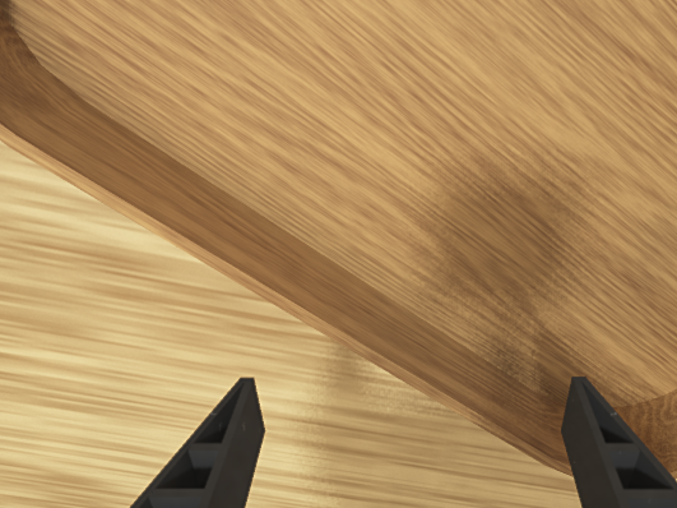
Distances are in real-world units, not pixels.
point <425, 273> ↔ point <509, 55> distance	7.9 cm
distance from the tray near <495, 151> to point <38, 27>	13.9 cm
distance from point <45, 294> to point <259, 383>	8.8 cm
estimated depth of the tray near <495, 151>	16.9 cm
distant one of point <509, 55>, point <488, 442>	Point <488, 442>
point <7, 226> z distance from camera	20.8 cm
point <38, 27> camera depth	16.8 cm
